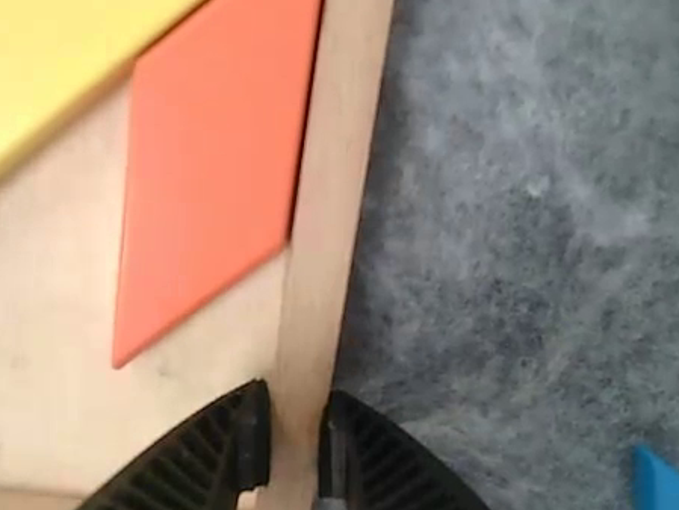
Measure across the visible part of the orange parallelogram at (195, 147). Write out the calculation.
Real span ≈ 2.7 cm
Edges: (129, 138), (300, 163)
Apparent span = √((300 - 129)² + (163 - 138)²) = 173 px
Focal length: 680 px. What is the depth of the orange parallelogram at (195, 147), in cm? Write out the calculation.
Distance = focal length × real span / apparent span = 680 × 2.7 / 173 = 10.6 cm
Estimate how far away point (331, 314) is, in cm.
11.4
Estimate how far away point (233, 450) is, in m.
0.102
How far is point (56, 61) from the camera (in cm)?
10.1
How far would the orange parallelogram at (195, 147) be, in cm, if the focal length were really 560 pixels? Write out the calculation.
Distance = focal length × real span / apparent span = 560 × 2.7 / 173 = 8.7 cm
